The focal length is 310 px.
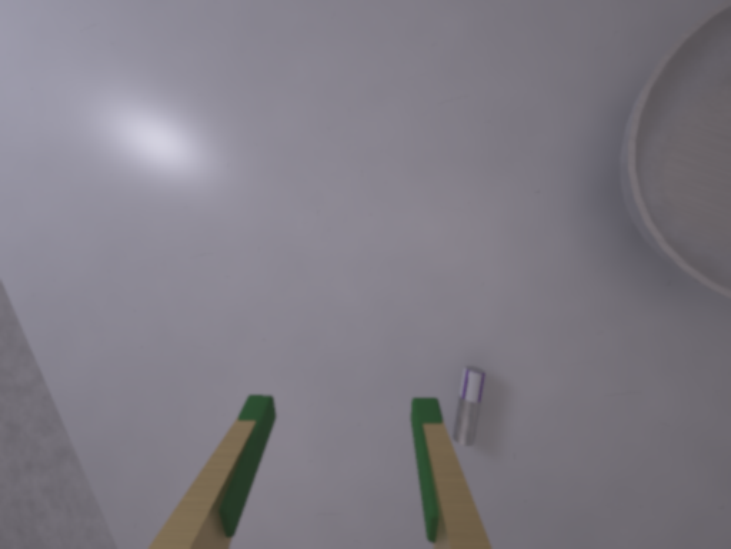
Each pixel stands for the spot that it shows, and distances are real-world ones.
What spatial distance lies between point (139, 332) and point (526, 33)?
37.3 cm

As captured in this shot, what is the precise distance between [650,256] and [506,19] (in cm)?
18.3

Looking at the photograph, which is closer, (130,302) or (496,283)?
(496,283)

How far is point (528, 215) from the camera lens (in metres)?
0.213

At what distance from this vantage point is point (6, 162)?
29.3 centimetres

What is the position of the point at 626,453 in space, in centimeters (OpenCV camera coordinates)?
(16.9, 11.6, 20.4)

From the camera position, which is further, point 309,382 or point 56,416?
point 56,416

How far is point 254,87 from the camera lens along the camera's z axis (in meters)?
0.247

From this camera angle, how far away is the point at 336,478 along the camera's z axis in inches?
9.46

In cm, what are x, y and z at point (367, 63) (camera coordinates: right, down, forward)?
(0.2, -15.4, 23.1)

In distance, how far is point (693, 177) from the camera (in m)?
0.192

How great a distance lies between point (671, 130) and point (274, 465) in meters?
0.357

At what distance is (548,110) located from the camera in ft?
0.687

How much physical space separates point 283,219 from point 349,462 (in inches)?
7.56

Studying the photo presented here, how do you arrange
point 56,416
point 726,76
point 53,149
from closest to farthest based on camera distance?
point 726,76 < point 53,149 < point 56,416

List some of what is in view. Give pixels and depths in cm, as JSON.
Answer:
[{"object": "battery", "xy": [469, 405], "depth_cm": 20.8}]

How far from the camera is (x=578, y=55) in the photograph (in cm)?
20.6

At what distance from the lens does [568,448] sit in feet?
0.690
